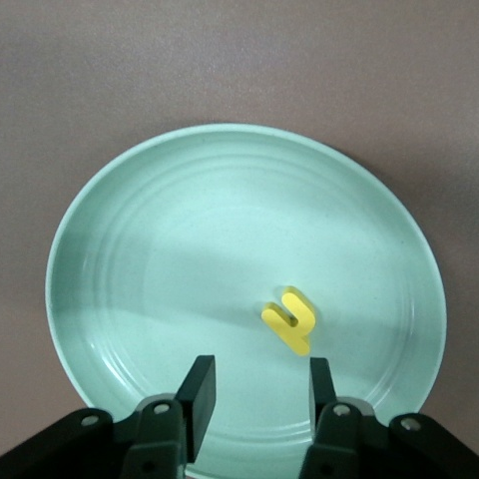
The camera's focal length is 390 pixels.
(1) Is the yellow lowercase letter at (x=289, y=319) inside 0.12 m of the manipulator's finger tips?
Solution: yes
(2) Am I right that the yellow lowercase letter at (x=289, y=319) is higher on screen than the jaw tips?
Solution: yes
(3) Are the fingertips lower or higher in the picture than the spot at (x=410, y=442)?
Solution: higher
